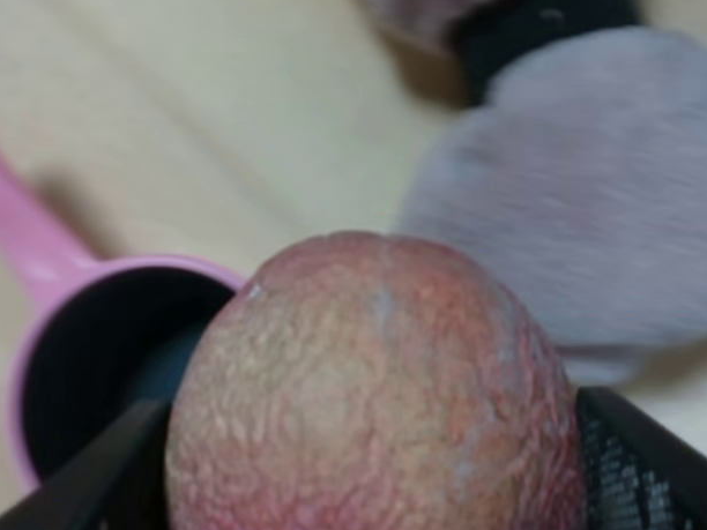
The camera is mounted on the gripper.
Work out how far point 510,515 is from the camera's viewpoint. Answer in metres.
0.086 m
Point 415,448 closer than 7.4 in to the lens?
yes
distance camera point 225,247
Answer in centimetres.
25.2 cm
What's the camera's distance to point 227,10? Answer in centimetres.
25.7 cm
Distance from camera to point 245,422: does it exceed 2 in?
yes
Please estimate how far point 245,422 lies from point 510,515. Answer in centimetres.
3.4 cm
